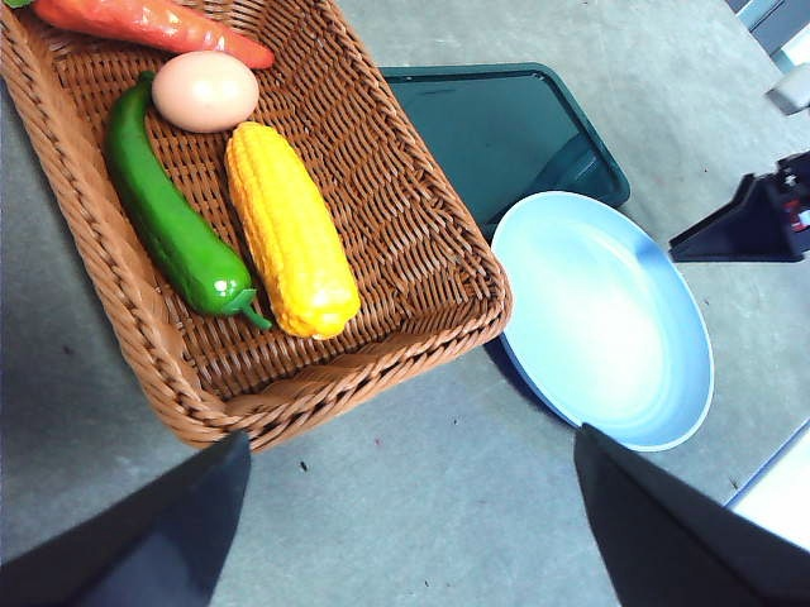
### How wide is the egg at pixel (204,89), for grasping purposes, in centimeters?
Approximately 5.7 cm.

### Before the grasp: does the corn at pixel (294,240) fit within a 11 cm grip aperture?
Yep.

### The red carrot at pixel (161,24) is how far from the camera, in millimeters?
Approximately 317 mm.

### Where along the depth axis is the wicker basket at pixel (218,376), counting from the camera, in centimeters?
Approximately 28.6 cm.

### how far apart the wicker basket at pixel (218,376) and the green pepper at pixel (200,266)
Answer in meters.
Approximately 0.055 m.

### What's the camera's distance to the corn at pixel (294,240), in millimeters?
Approximately 286 mm.

